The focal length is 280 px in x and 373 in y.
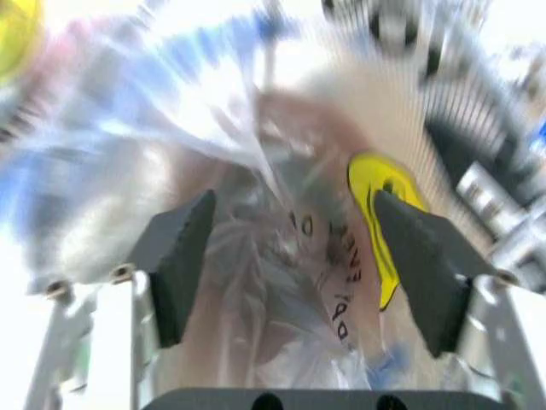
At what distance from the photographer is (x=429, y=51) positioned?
14.6 centimetres

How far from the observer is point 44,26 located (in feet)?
0.683

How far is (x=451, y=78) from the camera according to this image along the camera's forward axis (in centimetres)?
14.6

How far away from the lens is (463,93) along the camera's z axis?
14.4cm

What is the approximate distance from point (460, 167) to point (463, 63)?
0.133 ft

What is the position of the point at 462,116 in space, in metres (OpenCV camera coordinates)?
(0.101, -0.036, 0.147)

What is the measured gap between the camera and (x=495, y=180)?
141 mm

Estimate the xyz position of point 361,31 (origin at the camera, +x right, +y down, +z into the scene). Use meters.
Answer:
(0.049, -0.074, 0.154)

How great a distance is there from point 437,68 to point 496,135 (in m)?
0.038

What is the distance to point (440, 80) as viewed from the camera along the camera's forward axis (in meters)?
0.149

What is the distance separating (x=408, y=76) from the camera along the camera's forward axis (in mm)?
155

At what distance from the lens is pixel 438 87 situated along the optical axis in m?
0.150

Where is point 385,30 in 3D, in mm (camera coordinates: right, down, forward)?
(61, -72, 149)

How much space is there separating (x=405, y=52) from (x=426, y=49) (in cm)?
1.0

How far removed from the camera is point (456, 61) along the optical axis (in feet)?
0.465
